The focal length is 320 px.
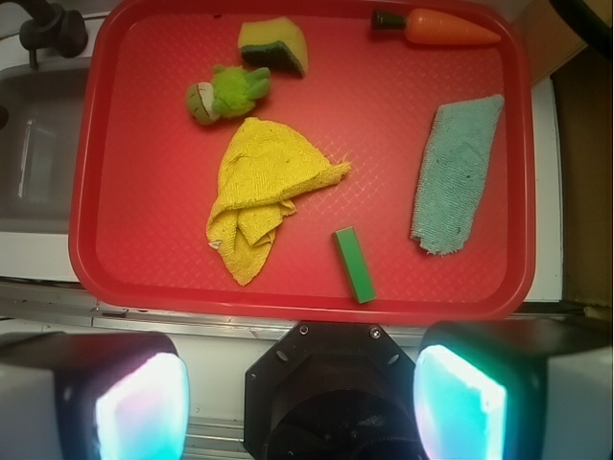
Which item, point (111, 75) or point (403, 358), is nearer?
point (403, 358)

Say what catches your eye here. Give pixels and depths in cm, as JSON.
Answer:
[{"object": "green block", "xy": [354, 264], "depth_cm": 25.3}]

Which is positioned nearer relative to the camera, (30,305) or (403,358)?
(403,358)

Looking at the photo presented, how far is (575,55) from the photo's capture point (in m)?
0.228

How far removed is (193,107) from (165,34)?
11.0cm

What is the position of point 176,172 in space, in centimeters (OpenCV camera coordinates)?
(-10.9, -5.8, 29.6)

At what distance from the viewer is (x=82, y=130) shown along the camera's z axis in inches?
11.41

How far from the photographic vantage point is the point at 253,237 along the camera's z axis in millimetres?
261

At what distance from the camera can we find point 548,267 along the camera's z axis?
0.276 m

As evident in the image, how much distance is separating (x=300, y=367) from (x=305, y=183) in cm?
14.9

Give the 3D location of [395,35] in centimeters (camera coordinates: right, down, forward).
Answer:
(10.0, -19.1, 29.3)

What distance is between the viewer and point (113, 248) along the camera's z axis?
0.294 metres

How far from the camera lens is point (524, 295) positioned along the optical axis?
25.8 centimetres

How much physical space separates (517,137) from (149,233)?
0.348 m

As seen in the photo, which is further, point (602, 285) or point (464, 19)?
point (464, 19)

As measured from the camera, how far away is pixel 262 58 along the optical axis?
10.95 inches

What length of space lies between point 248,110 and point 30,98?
10.22 inches

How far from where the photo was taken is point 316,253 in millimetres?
282
